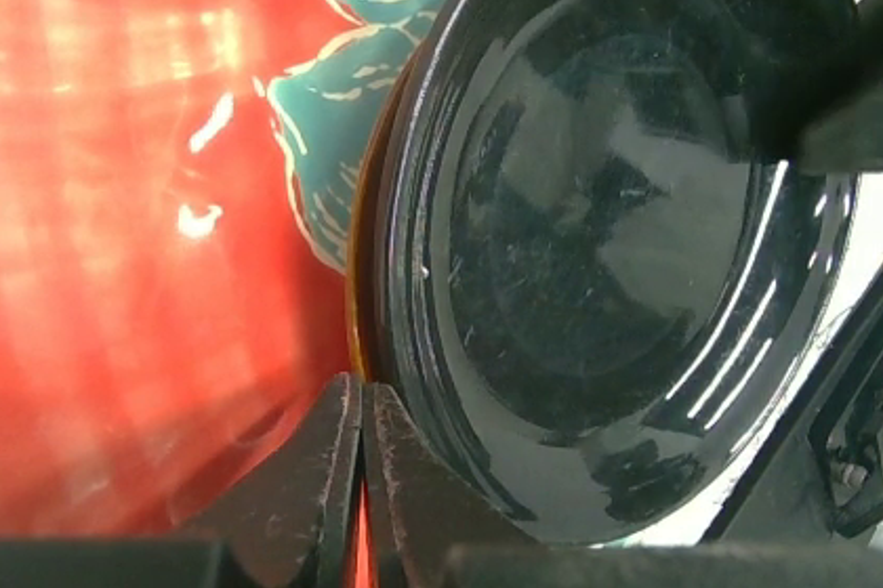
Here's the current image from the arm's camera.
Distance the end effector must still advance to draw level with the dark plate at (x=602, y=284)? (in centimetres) 4.2
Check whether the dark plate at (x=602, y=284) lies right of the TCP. Yes
